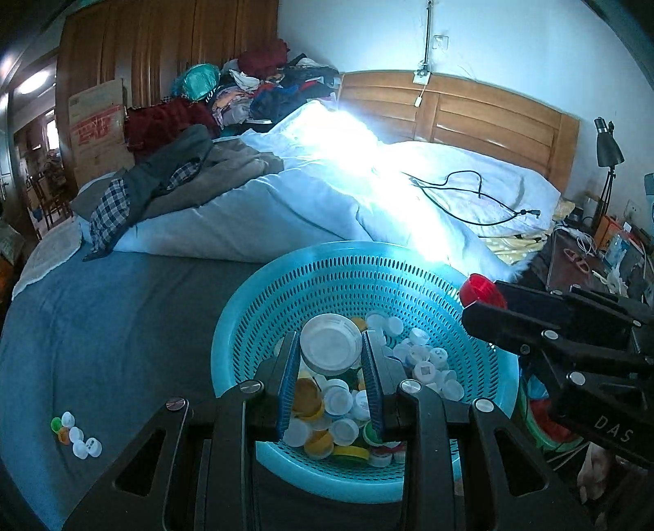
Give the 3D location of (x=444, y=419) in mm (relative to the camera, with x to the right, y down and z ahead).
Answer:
(35, 43, 60)

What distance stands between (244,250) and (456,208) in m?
0.515

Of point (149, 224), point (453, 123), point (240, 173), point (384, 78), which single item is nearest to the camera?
point (149, 224)

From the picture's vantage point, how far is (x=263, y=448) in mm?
166

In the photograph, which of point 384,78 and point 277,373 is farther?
point 384,78

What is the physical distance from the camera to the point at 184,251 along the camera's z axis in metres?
0.535

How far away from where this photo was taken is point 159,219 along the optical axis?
1.941 ft

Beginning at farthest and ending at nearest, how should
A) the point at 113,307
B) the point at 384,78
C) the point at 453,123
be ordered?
the point at 384,78 > the point at 453,123 > the point at 113,307

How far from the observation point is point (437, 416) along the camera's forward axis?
62 mm

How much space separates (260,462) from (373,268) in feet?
1.060

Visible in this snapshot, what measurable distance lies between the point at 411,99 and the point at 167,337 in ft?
4.676

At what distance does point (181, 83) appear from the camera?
3.623ft

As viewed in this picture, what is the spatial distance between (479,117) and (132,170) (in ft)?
4.638

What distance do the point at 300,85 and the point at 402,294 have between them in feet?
5.029

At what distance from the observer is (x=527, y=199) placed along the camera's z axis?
0.547m

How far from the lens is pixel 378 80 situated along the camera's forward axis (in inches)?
43.71

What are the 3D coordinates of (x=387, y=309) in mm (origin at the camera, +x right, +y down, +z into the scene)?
(102, 56, 420)

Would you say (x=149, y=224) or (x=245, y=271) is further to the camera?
(x=149, y=224)

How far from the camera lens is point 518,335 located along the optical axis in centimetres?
8.5

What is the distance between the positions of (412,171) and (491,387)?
2.257 ft

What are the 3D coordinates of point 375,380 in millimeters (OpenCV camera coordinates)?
(17, 38, 85)

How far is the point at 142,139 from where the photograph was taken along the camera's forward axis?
39.73 inches

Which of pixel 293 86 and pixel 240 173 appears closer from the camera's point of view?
pixel 240 173
